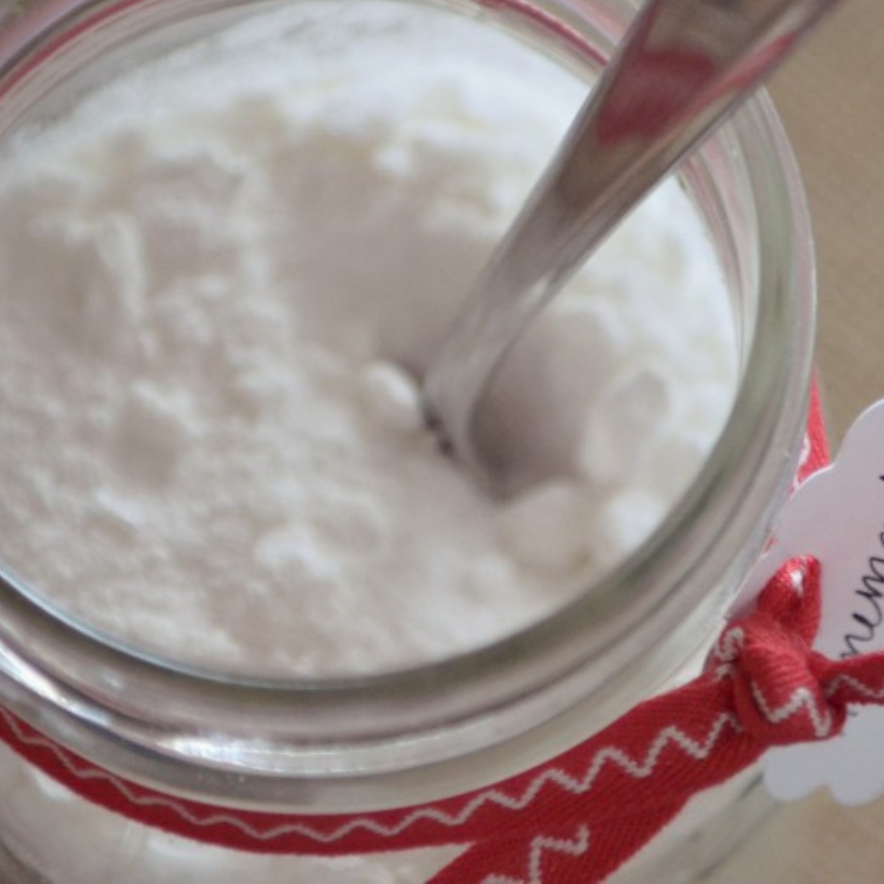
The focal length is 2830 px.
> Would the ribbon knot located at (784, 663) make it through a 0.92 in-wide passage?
yep
